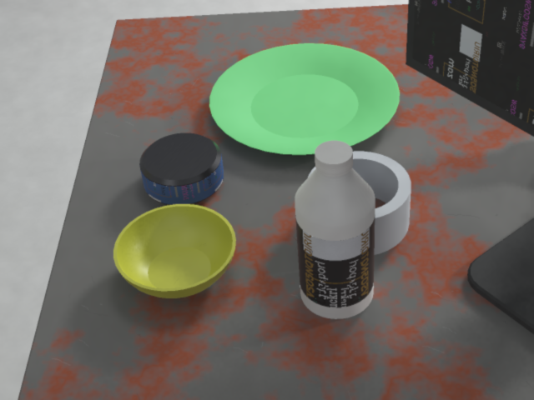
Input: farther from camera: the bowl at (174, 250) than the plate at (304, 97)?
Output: no
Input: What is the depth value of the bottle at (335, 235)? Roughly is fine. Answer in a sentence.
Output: Its depth is about 724mm.
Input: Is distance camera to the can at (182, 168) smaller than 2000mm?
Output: yes
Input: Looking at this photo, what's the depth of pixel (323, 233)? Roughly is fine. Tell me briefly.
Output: 725mm from the camera.
